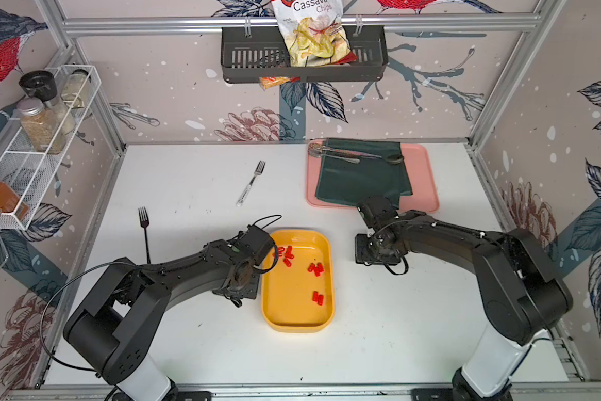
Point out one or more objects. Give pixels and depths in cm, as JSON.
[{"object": "silver fork", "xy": [262, 165], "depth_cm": 116.2}, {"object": "yellow plastic storage box", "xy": [299, 294], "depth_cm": 89.7}, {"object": "dark green cloth napkin", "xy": [340, 180], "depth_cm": 112.8}, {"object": "white wire spice rack", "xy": [38, 143], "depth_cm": 75.0}]
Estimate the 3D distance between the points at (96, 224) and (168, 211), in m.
0.230
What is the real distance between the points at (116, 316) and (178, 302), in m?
0.083
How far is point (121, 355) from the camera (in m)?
0.444
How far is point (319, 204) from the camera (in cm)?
107.1
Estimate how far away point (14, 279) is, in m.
0.805
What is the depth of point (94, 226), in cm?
110.0
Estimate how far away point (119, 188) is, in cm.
113.3
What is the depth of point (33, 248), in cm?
86.7
